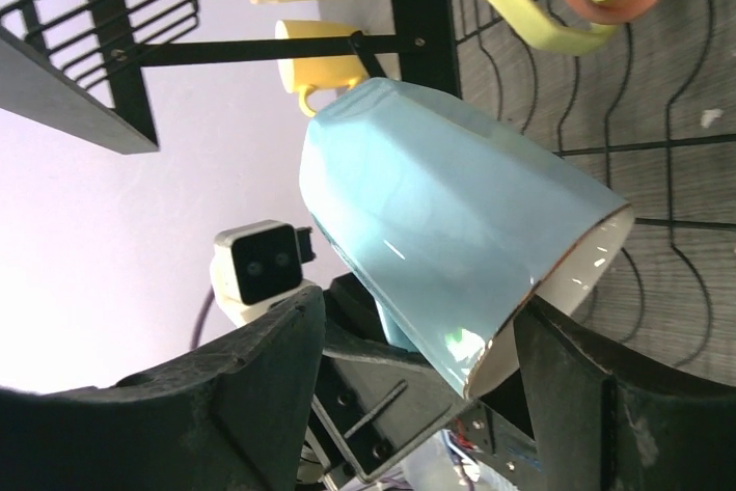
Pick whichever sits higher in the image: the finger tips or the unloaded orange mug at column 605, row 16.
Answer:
the unloaded orange mug at column 605, row 16
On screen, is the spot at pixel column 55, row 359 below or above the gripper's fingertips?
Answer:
below
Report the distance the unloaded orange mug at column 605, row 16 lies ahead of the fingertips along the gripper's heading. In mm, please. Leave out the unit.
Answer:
84
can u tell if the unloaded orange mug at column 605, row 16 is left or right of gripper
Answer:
right
